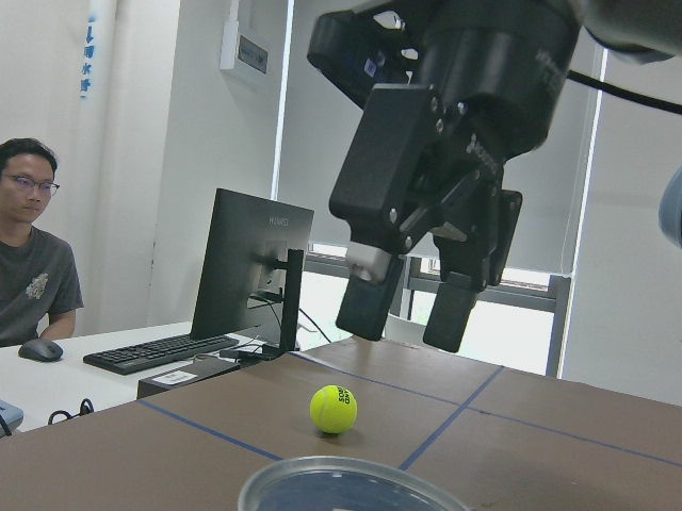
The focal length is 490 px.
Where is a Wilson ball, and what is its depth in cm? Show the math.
Position in the image: (333, 404)
Opposite edges: (333, 385), (333, 433)
Size in the image = 433 - 385 = 48 px
Actual size ≈ 6.5 cm
Depth = focal length × actual size / size in the image = 490 × 6.5 / 48 = 66.4 cm
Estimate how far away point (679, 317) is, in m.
2.122
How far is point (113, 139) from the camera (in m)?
2.387
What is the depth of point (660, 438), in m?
0.864
